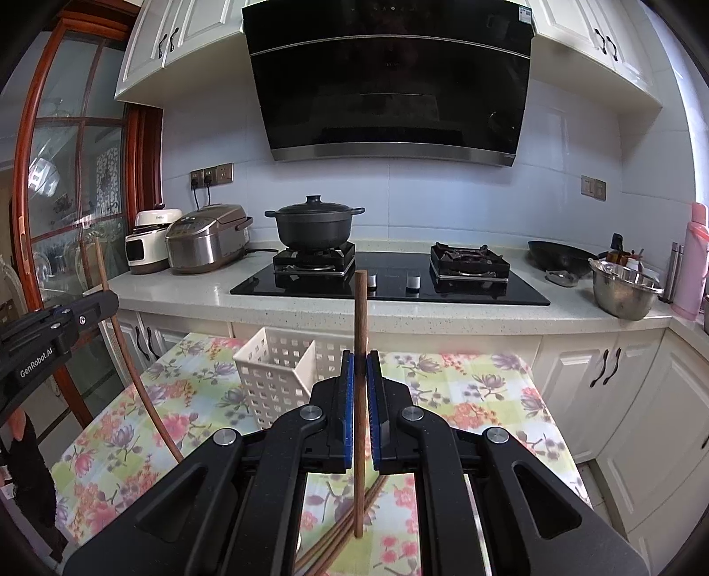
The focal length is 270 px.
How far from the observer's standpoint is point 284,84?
0.689 meters

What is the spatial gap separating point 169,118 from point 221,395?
56.63 inches

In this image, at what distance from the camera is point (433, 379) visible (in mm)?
481

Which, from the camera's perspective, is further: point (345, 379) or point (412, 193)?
point (412, 193)

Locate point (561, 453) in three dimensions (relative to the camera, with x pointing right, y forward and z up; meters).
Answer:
(0.308, 0.270, -0.241)

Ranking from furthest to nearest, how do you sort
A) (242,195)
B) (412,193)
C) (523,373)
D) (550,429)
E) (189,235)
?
(242,195) > (412,193) > (189,235) > (523,373) > (550,429)

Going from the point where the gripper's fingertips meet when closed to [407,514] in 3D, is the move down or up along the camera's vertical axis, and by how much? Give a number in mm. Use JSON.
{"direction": "down", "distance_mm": 220}

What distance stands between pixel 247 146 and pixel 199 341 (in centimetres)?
86.3

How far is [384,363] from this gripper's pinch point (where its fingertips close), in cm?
42.7

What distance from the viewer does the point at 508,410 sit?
0.382m

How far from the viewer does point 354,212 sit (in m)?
0.780

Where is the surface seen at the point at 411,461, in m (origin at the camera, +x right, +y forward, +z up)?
(0.016, 0.066, -0.048)

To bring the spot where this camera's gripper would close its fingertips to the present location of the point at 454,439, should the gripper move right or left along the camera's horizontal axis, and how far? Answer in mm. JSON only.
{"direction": "right", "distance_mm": 29}

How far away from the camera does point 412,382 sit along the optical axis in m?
0.479

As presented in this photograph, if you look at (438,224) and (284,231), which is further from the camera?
(438,224)

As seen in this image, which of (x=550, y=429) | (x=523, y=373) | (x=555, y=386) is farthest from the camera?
(x=555, y=386)

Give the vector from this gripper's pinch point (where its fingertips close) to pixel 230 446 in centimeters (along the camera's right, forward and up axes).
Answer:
(-3.7, -6.6, -0.7)

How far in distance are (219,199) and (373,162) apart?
71.7 centimetres

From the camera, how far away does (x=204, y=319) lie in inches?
24.27

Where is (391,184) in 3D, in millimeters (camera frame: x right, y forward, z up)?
(139, 1000, 421)

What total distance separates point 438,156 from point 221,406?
38.48 inches

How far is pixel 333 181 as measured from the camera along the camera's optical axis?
40.32 inches

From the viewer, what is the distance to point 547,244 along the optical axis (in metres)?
0.893

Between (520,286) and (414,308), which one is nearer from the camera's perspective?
(414,308)

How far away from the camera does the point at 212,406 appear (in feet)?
1.320

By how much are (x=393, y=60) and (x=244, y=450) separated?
0.942m

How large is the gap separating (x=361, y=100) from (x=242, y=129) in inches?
22.84
